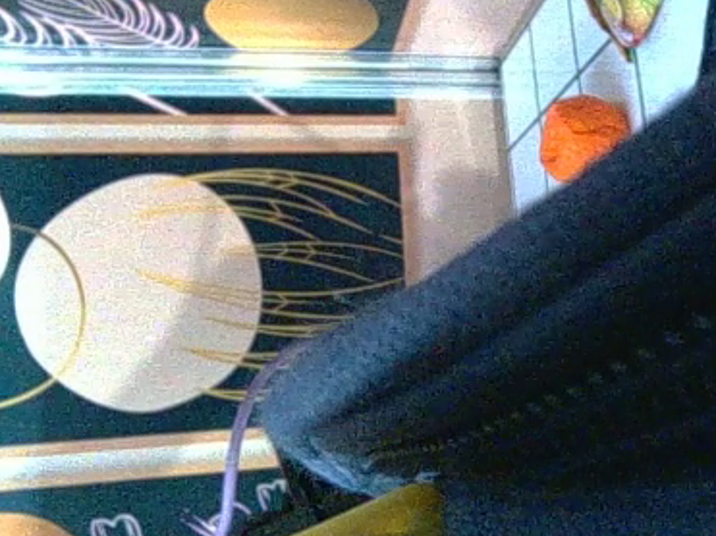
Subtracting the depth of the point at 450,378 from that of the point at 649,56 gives 0.423 m.
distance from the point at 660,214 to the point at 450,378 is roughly 0.025 m
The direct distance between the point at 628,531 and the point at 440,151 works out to 0.858 m.
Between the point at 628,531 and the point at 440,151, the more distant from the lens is the point at 440,151.
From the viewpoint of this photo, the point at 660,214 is 0.061 m away.
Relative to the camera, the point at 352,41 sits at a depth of 0.856 m.
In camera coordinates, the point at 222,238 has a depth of 0.865 m.
